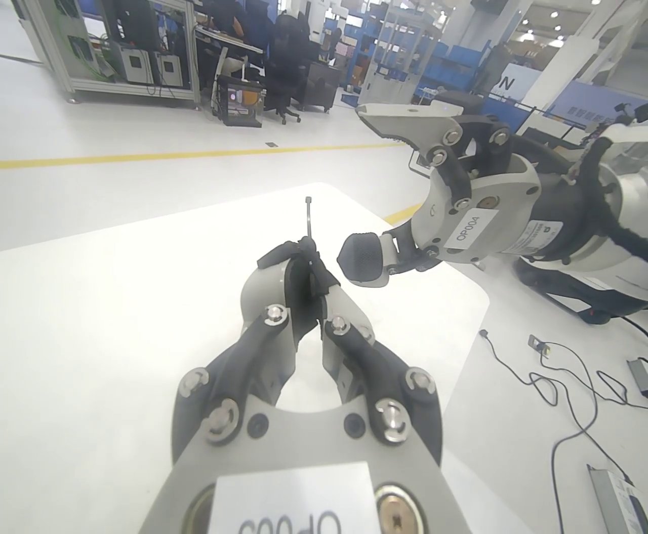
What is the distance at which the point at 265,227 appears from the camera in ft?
1.716

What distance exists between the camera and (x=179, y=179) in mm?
1723

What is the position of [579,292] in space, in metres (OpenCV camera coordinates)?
(2.003, 0.201, 1.690)

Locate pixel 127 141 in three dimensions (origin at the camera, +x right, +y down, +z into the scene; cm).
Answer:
(-155.1, -103.9, 190.2)

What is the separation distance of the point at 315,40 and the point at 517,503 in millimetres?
5439

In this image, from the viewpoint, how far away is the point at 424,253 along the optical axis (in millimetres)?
174

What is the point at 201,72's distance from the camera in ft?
8.569

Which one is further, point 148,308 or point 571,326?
point 571,326

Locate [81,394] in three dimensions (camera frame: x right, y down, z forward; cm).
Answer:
(-25.0, 14.1, 24.5)

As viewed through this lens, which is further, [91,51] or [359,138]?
[359,138]

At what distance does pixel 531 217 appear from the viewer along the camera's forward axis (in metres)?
0.139

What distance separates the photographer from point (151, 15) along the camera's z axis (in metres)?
2.267

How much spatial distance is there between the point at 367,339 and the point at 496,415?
145.7 cm

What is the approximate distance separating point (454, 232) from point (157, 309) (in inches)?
14.87

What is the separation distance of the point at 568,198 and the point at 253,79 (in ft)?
12.323

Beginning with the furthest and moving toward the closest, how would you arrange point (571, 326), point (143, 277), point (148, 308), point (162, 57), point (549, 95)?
point (549, 95) → point (162, 57) → point (571, 326) → point (143, 277) → point (148, 308)

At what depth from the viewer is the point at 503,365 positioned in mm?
1277

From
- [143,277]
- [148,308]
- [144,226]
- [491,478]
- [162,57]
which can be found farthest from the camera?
[162,57]

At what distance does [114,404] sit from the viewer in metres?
0.247

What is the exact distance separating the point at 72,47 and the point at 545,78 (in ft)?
23.522

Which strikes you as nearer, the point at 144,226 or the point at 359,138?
the point at 144,226

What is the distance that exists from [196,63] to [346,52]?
3.601m

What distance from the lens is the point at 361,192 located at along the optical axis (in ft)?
7.841
